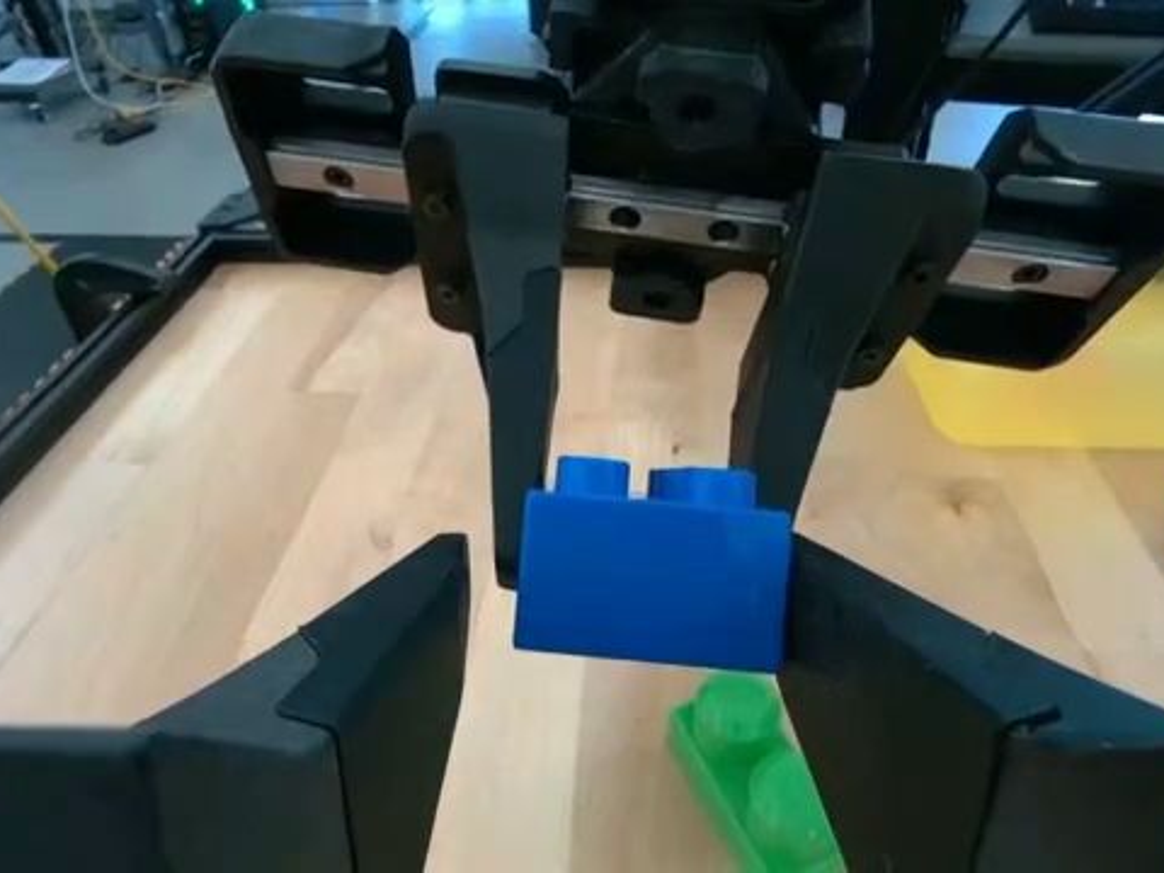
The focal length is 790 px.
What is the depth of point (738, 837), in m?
0.236
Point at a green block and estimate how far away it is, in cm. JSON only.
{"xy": [745, 772], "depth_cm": 24.2}
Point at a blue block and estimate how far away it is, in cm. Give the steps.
Position in the image: (655, 571)
Edges: (521, 551), (787, 574)
Apparent span = √((787 − 521)² + (574 − 551)²) = 267 px
Real span ≈ 3.3 cm
Distance from the camera = focal length × real span / apparent span = 790 × 3.3 / 267 = 9.8 cm
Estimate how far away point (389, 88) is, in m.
0.155
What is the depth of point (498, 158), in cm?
13.8
